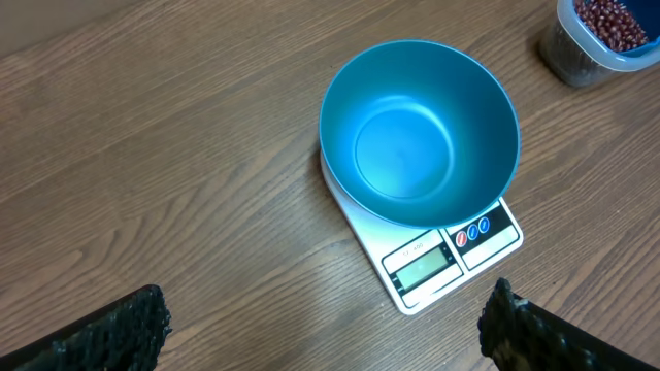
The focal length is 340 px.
Tell me which of the spot at pixel (470,91) and the spot at pixel (293,137) is more distant from the lens.
Answer:
spot at pixel (293,137)
For my depth test, please say which of the spot at pixel (507,121) and the spot at pixel (615,295) is the farther object.
Answer:
spot at pixel (615,295)
Is it the case that the spot at pixel (211,121) is closer to the camera than the spot at pixel (466,101)? True or false?
Answer:
false
Where along the depth axis is the spot at pixel (498,123), counting from the camera (millimeters)? A rough figure will do.
Answer:
292
Distance between the spot at pixel (615,295) and the spot at pixel (293,137) please
Measure in millimeters. A rough figure will do.
Answer:
380
